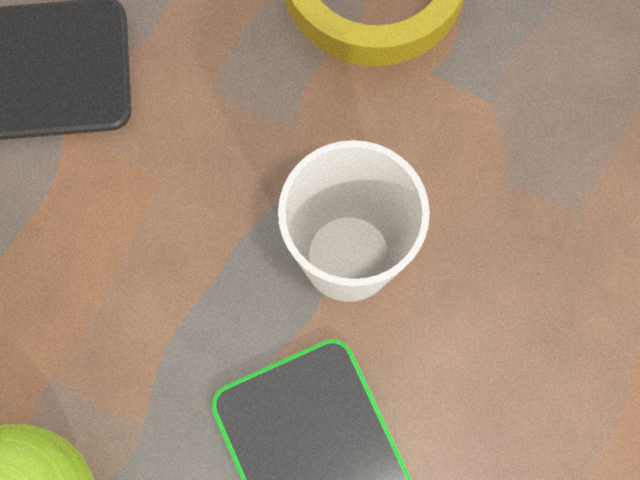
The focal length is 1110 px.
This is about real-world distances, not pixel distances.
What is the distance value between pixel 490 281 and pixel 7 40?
11.32 inches

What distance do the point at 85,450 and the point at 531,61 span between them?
0.311 metres

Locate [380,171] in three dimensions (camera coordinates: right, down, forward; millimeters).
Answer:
(28, -32, 516)

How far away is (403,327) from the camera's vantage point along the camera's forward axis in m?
0.566

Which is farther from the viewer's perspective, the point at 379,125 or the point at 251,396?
the point at 379,125

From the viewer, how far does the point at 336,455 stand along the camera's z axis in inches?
21.33

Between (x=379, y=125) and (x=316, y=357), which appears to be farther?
(x=379, y=125)

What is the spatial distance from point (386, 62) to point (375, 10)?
0.033 metres

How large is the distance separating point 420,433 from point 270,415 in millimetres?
75

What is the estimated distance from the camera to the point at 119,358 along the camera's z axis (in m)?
0.562

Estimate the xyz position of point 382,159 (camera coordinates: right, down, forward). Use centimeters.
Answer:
(2.8, -3.7, 50.4)

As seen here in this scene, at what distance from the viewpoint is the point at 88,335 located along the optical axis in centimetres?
56.5

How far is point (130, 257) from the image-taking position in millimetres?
575

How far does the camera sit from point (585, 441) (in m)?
0.552

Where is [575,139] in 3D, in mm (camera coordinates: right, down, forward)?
(136, -54, 591)

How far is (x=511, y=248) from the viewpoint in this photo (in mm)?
576

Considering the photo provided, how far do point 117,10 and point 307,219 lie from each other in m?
0.164

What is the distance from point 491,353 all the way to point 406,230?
8.6cm

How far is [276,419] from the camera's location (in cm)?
54.6

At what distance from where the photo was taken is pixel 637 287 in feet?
1.875

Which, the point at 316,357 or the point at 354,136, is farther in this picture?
the point at 354,136
